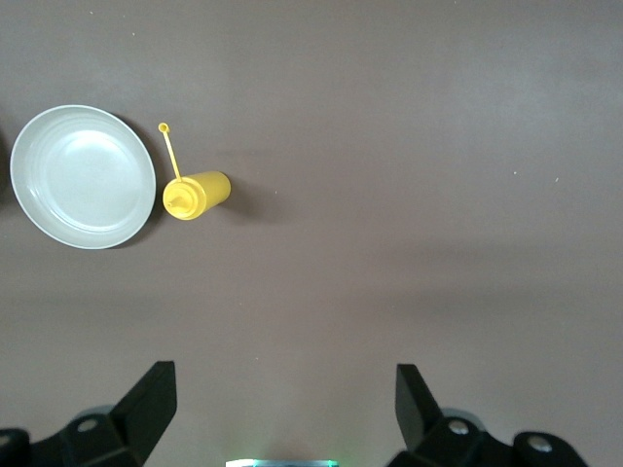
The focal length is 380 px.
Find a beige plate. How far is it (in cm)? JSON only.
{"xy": [84, 175], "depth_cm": 53.8}
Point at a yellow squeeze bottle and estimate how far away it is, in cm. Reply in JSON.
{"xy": [198, 195], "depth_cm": 41.2}
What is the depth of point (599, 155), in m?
0.549
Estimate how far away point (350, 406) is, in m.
0.634
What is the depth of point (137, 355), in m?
0.607
